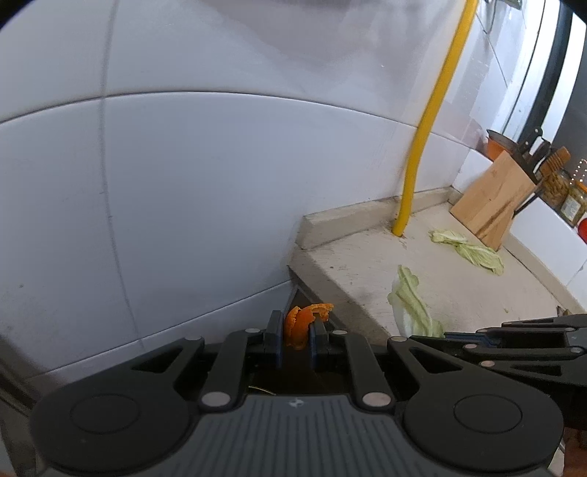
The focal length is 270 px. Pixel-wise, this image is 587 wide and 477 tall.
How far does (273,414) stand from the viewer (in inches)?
2.08

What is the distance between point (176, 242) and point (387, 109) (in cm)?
27.0

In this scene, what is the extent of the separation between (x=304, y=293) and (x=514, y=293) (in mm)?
418

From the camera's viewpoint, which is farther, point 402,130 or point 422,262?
point 422,262

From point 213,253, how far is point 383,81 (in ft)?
0.837

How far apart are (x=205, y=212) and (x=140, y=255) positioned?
6.7 cm

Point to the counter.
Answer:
[459,286]

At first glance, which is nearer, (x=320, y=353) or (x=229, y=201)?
(x=320, y=353)

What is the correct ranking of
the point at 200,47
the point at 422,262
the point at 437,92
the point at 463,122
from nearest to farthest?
the point at 200,47
the point at 437,92
the point at 422,262
the point at 463,122

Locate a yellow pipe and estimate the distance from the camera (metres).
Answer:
(430, 120), 0.327 metres

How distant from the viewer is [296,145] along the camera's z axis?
23.7 centimetres

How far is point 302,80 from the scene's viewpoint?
19.1cm

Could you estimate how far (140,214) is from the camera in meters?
0.183

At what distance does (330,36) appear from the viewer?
170mm

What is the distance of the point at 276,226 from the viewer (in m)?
0.295

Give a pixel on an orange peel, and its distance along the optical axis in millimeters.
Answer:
(305, 323), 128 millimeters

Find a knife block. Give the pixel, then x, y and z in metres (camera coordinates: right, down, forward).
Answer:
(492, 206), at (0.450, -0.104, 0.494)

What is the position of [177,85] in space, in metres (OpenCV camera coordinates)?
(-0.072, -0.105, 0.138)

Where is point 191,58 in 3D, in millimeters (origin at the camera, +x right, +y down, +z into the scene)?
(-62, -120, 130)

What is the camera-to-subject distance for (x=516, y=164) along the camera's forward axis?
0.421 meters

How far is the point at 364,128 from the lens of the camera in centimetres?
27.8
